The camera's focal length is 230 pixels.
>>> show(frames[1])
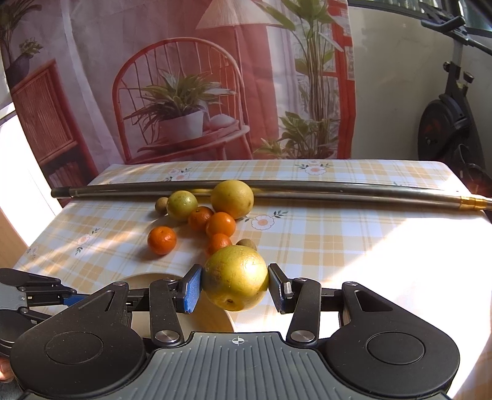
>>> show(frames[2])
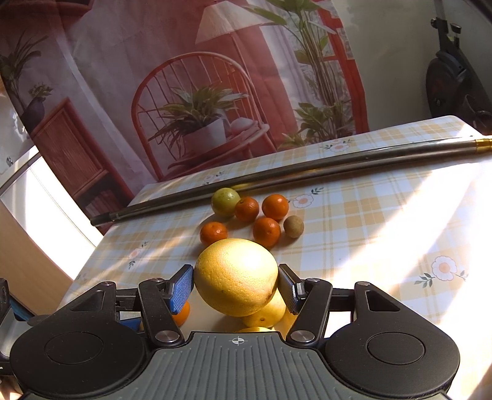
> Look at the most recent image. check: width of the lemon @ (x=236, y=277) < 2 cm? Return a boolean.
false
